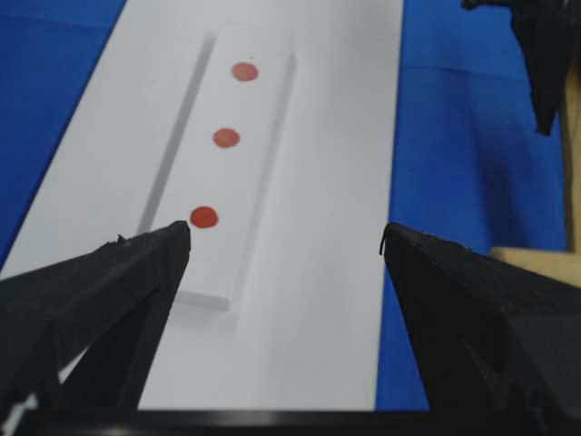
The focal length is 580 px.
Prompt: What's the distance to the point at [124, 72] from the camera position? [centimetres]
Response: ~42.5 cm

Prompt: Which one is more in the foreground, the point at [499, 134] or the point at [31, 384]?
Response: The point at [31, 384]

Prompt: Report the depth value at the point at [544, 224]. [centimetres]
Response: ~37.1 cm

Prompt: Tell me the distance from the viewpoint to the point at [73, 98]. [centimetres]
Response: ~41.3 cm

Prompt: From this vantage point, how far off is the point at [301, 134]? [centimetres]
Response: ~39.9 cm

Prompt: I want to know how far the point at [124, 72] is from the point at [73, 98]. [centimetres]
Response: ~4.1 cm

Prompt: Between the point at [31, 384] and the point at [544, 224], how far is it? [centimetres]
Response: ~35.1 cm

